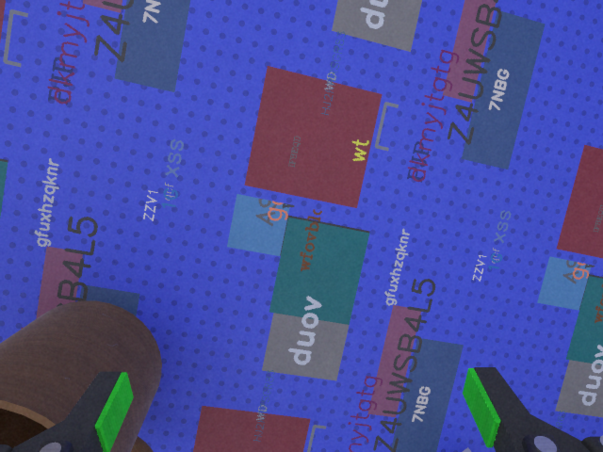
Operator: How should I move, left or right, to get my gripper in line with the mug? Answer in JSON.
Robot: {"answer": "left"}
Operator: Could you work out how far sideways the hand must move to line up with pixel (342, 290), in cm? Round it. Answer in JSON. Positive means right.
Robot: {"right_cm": 3}
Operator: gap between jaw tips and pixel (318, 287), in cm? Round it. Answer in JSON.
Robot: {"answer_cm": 15}
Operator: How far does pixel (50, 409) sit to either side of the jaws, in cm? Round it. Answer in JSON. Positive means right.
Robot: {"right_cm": -9}
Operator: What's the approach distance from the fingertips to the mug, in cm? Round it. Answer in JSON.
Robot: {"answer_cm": 5}
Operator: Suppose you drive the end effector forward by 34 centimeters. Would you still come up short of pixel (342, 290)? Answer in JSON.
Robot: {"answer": false}
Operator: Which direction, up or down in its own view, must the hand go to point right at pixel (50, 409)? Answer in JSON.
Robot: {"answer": "down"}
